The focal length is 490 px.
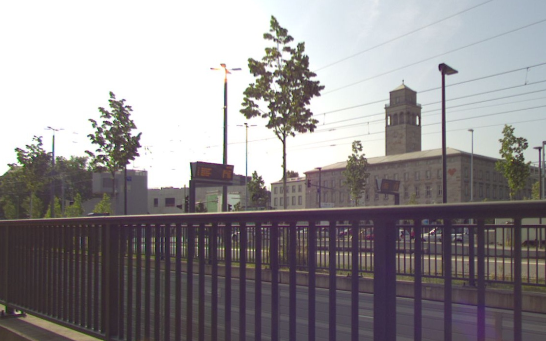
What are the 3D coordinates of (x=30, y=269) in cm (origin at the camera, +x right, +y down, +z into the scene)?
(-228, 92, 488)

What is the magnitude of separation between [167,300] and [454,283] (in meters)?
8.33

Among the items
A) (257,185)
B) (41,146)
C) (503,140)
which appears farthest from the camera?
(257,185)

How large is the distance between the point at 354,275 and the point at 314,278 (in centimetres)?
99

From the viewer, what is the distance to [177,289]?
44.2 feet

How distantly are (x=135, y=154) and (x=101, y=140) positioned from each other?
1.33 meters

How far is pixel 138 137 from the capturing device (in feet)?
69.2

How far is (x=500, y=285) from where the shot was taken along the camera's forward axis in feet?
27.1

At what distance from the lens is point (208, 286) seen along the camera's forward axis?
1240 centimetres

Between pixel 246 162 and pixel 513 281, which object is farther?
pixel 246 162

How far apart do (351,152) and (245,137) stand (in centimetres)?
3401

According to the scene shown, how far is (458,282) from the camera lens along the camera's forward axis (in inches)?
351

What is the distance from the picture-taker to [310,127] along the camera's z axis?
13337 millimetres

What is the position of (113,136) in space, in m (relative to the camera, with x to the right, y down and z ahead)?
(-6.11, -1.24, 20.01)

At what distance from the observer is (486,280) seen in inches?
285

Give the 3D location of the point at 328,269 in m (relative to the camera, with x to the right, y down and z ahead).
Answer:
(1.36, 2.37, 11.76)

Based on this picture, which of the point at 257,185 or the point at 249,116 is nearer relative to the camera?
the point at 249,116

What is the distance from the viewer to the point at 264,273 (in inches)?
429

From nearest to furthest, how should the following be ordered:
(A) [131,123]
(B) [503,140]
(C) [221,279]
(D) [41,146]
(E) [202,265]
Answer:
1. (C) [221,279]
2. (E) [202,265]
3. (A) [131,123]
4. (B) [503,140]
5. (D) [41,146]

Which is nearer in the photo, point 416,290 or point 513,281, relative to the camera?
point 513,281

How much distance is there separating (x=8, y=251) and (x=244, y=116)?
775cm

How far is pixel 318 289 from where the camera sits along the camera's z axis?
9.59 metres

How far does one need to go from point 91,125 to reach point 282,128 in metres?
11.0
